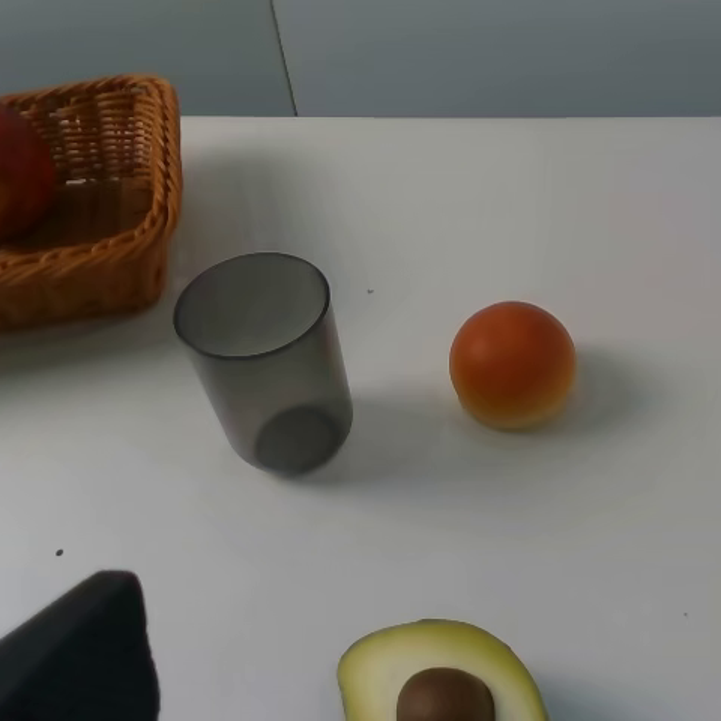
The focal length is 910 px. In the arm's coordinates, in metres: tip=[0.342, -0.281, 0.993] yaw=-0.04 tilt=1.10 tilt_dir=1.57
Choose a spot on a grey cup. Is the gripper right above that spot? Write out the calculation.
Grey cup: at (268, 361)
Where the gripper would land: below the picture
Gap right in the picture ≈ -0.094 m
Gap up in the picture ≈ 0.194 m
Picture right, in the arm's axes = (cos(yaw), sin(yaw)) = (cos(-0.04), sin(-0.04)) = (0.999, -0.040)
Picture up, in the arm's axes = (-sin(yaw), cos(yaw)) = (0.040, 0.999)
Move = gap right × picture right + gap up × picture up = -0.094 × (0.999, -0.040) + 0.194 × (0.040, 0.999) = (-0.086, 0.198) m
Target = tip + move = (0.342, -0.281) + (-0.086, 0.198) = (0.256, -0.083) m
Distance to move = √((-0.086)² + 0.198²) = 0.216 m
Lined up (within 0.02 m)? 0.216 ≥ 0.02, so no
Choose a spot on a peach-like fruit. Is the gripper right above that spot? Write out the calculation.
Peach-like fruit: at (511, 364)
Where the gripper would land: below the picture
Gap right in the picture ≈ 0.008 m
Gap up in the picture ≈ 0.226 m
Picture right, in the arm's axes = (cos(yaw), sin(yaw)) = (cos(-0.04), sin(-0.04)) = (0.999, -0.040)
Picture up, in the arm's axes = (-sin(yaw), cos(yaw)) = (0.040, 0.999)
Move = gap right × picture right + gap up × picture up = 0.008 × (0.999, -0.040) + 0.226 × (0.040, 0.999) = (0.017, 0.225) m
Target = tip + move = (0.342, -0.281) + (0.017, 0.225) = (0.359, -0.056) m
Distance to move = √(0.017² + 0.225²) = 0.226 m
Lined up (within 0.02 m)? 0.226 ≥ 0.02, so no
